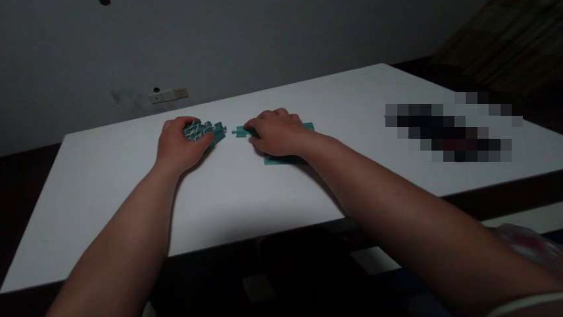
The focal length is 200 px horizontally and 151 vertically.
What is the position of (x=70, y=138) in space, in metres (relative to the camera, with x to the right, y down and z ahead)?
(-0.533, -0.072, 0.386)

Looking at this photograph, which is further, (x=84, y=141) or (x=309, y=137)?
(x=84, y=141)

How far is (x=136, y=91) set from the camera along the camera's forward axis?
0.993 metres

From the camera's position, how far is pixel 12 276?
0.188m

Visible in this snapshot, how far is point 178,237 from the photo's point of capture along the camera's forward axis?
0.264 m

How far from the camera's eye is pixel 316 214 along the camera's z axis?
32.2 centimetres

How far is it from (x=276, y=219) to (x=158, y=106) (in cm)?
122.2

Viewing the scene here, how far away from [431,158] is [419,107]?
0.118 metres

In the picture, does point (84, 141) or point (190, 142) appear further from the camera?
point (84, 141)

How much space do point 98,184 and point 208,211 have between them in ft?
0.827

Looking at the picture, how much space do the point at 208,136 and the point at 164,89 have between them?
1.027 m

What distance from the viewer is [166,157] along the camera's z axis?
11.49 inches

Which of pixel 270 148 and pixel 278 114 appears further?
pixel 278 114

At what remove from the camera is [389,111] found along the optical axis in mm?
479

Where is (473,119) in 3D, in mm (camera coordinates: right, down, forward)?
(282, -78, 434)

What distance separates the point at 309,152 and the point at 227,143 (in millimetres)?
170

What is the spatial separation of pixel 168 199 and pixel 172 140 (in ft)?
0.427

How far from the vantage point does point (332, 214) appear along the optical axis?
0.326 m

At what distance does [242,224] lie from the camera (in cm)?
29.2

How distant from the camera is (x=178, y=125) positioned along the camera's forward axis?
1.067 ft

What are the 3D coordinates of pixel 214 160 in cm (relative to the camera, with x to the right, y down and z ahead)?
(-12.7, 0.4, 37.2)
